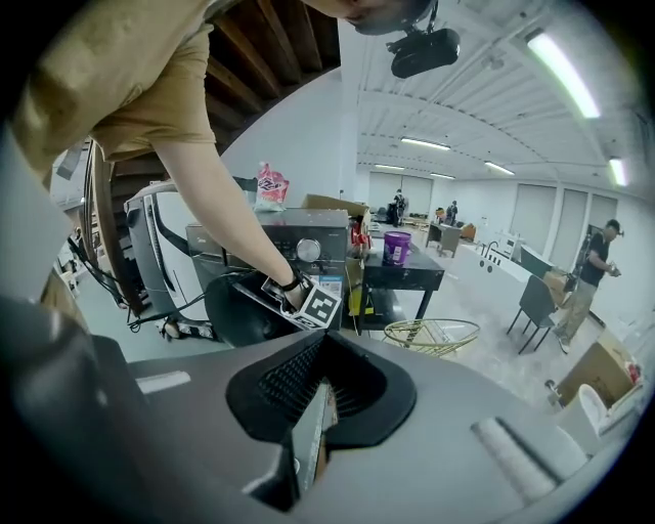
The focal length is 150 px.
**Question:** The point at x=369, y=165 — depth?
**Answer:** 4.8 m.

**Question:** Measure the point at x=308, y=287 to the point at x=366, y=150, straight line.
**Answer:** 5.5 m.

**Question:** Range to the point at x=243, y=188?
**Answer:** 1.2 m.

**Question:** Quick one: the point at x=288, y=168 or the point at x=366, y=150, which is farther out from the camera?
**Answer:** The point at x=366, y=150.

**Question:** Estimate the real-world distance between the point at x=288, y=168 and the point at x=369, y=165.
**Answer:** 4.3 m.

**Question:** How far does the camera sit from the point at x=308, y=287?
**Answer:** 0.3 m.

